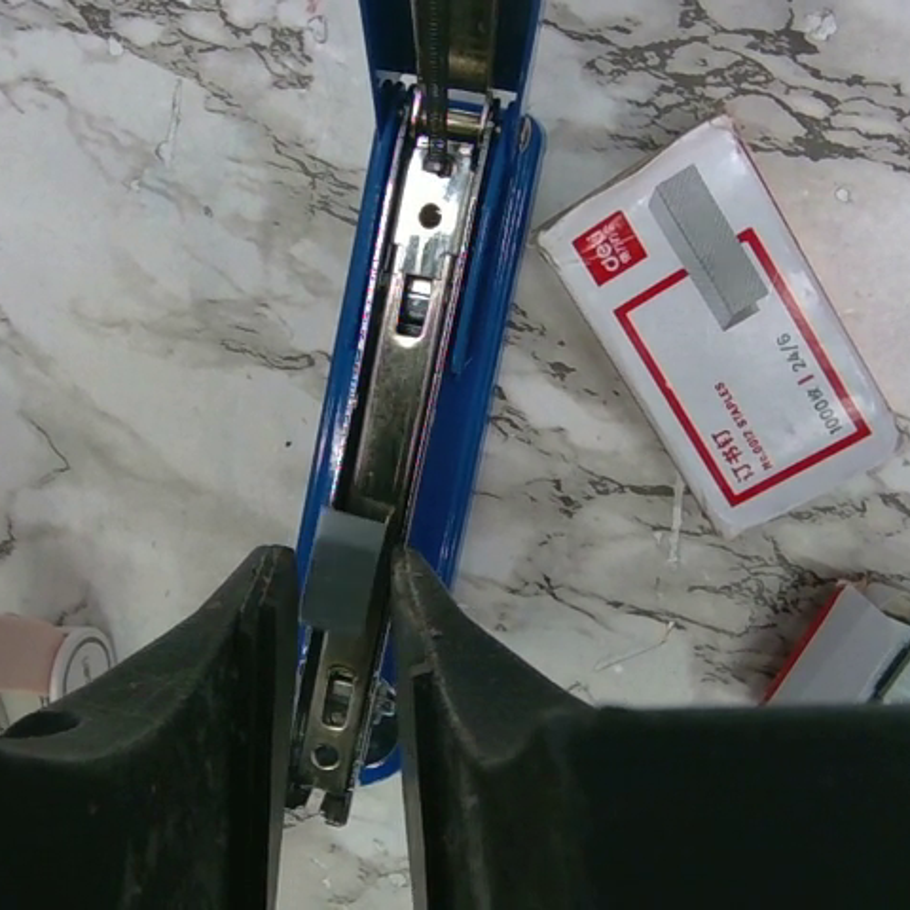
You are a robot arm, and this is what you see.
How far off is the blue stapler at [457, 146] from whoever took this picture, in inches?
5.4
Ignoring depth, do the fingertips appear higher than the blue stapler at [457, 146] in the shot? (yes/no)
no
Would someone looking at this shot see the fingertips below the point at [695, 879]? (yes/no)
no
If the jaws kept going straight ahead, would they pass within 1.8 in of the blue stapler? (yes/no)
no
